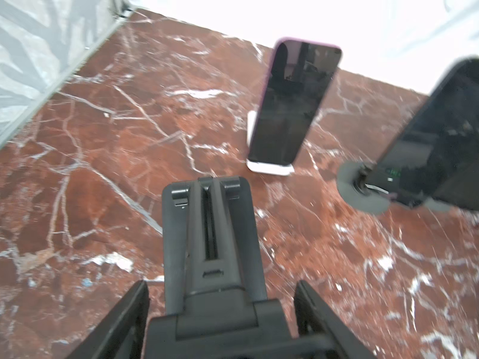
Along the camera's viewing axis, the white stand at column 261, row 167 is 29.7cm out.
Seen from the camera, of the purple-edged phone at column 305, row 62 and the black phone stand at column 221, row 320 the further one is the purple-edged phone.
Side to side, the width of the purple-edged phone at column 305, row 62 is about 6.6cm.
